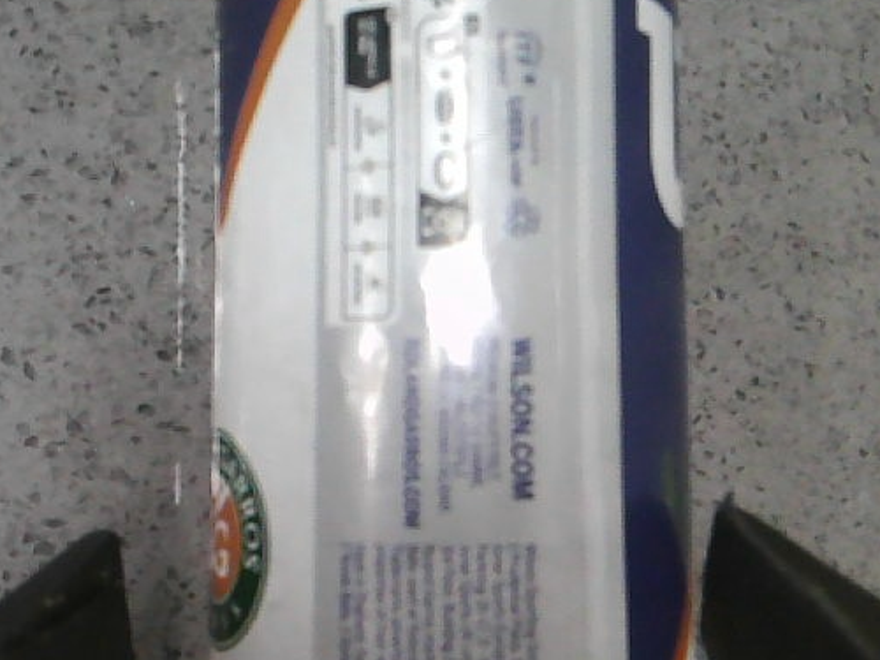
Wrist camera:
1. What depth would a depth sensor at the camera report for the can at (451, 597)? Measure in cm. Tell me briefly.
Its depth is about 7.7 cm.
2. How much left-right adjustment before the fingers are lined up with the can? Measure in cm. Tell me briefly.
Roughly 0.2 cm to the right.
